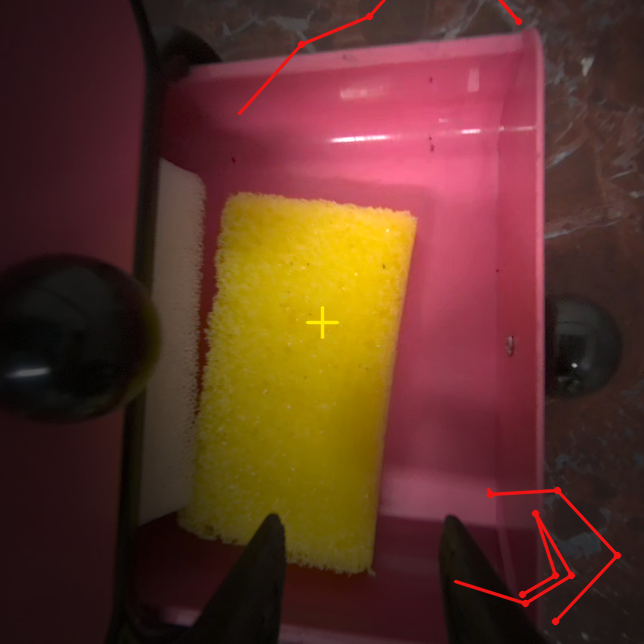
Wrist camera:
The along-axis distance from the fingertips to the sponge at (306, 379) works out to 4.2cm.
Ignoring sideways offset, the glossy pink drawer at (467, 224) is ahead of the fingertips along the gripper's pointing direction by 7.7cm.
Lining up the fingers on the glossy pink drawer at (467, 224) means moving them 4.0cm right and 5.8cm up.
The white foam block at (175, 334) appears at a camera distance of 11.9cm.
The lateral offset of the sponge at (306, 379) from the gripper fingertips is 1.9cm left.
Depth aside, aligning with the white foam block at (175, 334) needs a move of 6.1cm left and 3.2cm up.
